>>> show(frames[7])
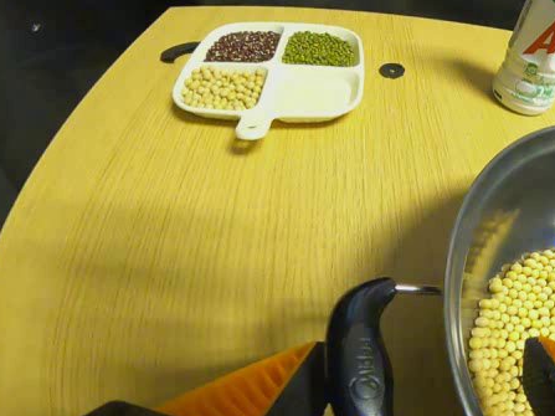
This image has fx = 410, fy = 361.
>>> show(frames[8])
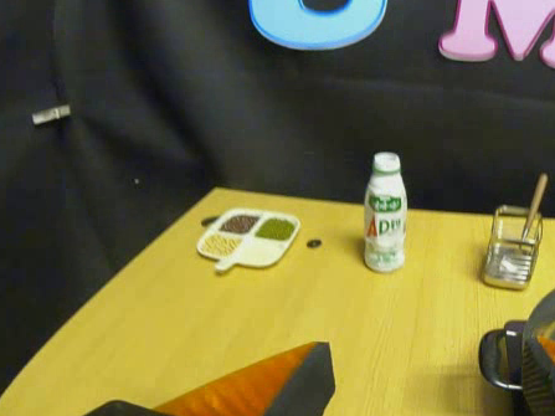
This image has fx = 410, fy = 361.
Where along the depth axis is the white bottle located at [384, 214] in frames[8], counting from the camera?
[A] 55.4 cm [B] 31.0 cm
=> A
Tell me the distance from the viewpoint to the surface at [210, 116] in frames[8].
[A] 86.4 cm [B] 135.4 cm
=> A
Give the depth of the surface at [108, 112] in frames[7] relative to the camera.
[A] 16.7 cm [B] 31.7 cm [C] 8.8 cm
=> B
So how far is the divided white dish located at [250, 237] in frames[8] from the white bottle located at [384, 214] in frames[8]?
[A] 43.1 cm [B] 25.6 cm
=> B
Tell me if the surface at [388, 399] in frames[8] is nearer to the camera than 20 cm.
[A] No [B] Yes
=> A
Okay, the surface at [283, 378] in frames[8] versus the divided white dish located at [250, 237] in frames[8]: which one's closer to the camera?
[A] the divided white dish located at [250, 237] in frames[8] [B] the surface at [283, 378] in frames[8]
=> B
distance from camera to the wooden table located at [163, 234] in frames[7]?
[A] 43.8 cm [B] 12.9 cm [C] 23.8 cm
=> C
